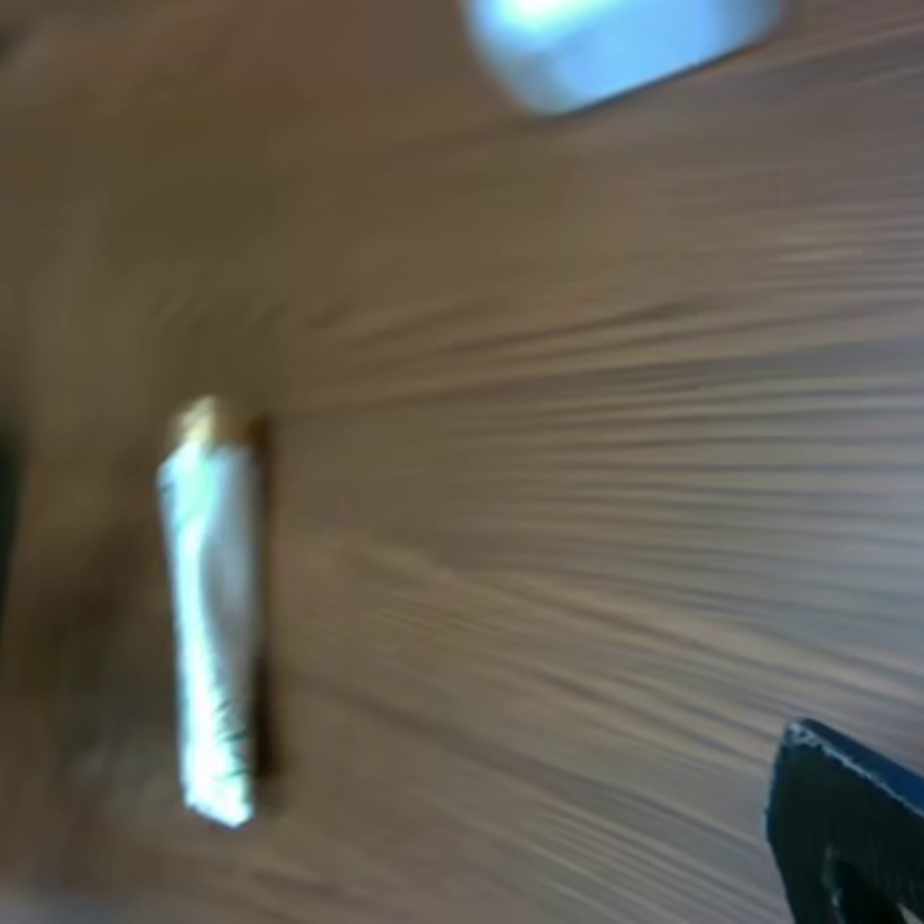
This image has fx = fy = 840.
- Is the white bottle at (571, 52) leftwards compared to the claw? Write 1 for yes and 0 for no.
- 0
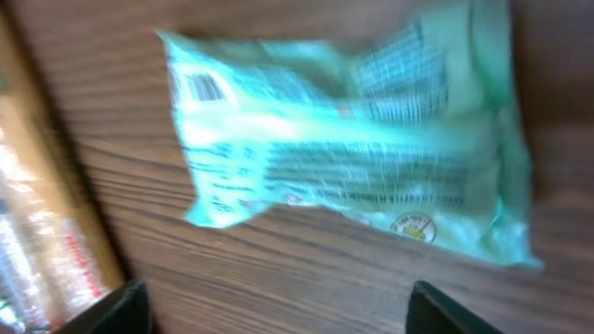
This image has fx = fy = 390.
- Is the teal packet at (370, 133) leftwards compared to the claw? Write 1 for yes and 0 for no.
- 0
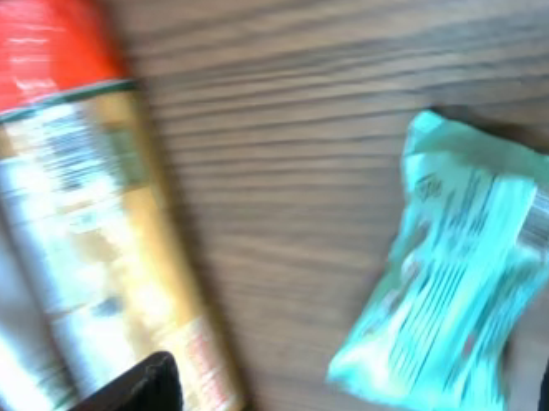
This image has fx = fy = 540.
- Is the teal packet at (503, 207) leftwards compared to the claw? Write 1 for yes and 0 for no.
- 0
